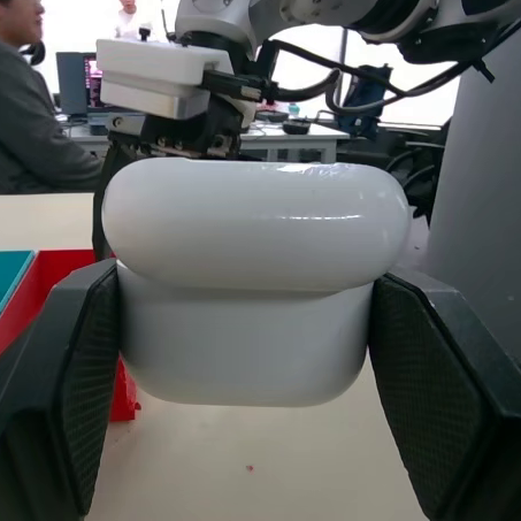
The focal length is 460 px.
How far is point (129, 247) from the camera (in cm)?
7.6
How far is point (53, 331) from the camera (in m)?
0.070
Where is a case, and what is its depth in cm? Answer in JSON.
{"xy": [252, 280], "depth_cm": 7.7}
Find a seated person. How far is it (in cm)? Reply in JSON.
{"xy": [5, 106], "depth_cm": 94.3}
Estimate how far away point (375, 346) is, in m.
0.091
